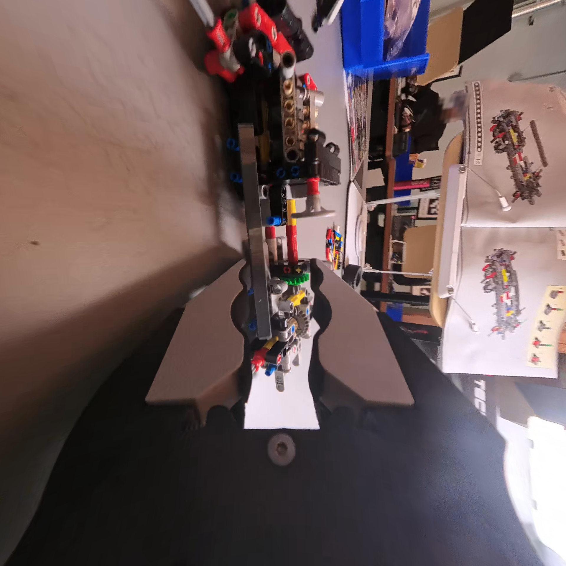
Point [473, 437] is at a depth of 5.5cm.
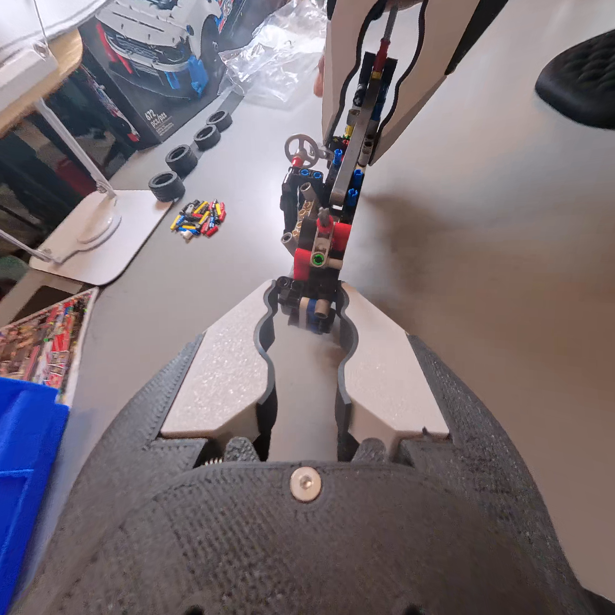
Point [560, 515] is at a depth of 12.8cm.
